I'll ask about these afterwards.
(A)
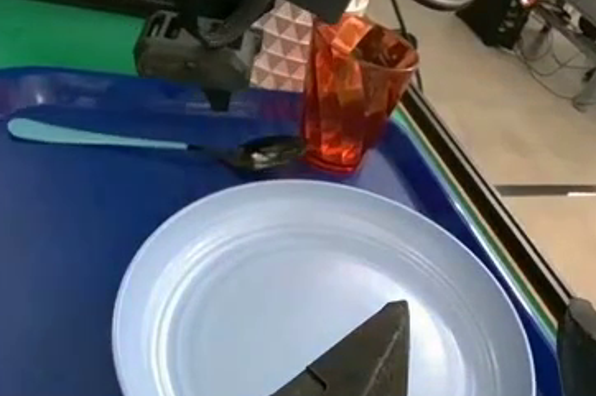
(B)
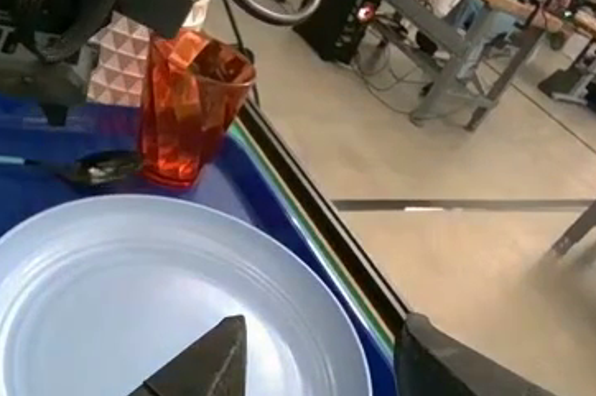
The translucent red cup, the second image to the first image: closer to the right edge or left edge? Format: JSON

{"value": "right edge"}

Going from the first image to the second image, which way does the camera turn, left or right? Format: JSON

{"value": "right"}

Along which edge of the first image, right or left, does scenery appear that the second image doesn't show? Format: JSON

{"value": "left"}

